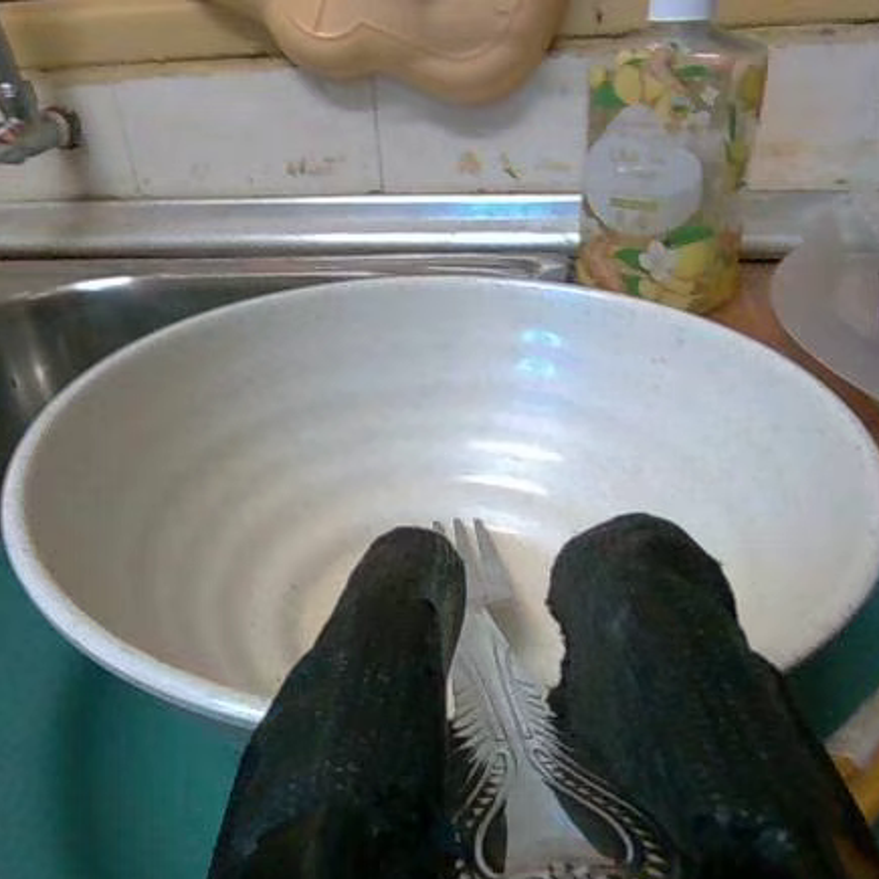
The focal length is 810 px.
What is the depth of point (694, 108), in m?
0.362
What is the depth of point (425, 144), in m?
0.529
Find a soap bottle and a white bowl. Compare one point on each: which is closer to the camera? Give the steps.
Soap bottle: at (675, 100), depth ≈ 36.5 cm
White bowl: at (194, 500), depth ≈ 19.9 cm
Comparison: 19.9 < 36.5
Closer: white bowl
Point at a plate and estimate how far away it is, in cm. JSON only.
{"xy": [43, 809], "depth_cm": 14.9}
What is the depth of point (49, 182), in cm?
60.5
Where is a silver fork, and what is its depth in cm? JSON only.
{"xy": [562, 869], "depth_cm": 6.3}
